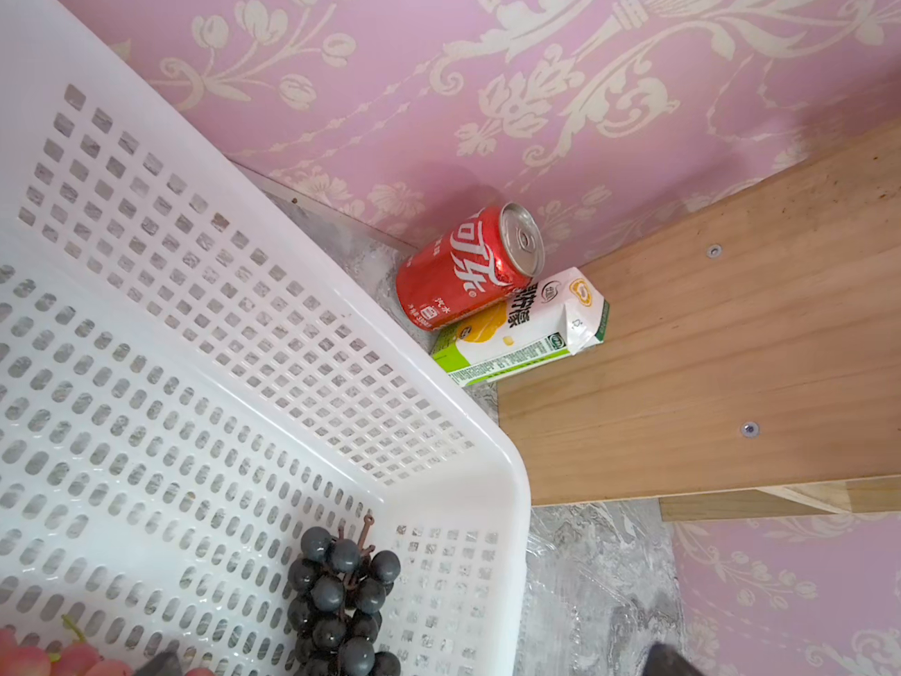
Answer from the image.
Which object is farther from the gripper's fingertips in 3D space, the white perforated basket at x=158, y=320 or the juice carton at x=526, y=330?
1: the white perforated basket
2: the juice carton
2
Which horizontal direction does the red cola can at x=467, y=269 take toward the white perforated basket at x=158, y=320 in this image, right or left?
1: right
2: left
2
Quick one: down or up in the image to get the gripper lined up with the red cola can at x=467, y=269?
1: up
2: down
1
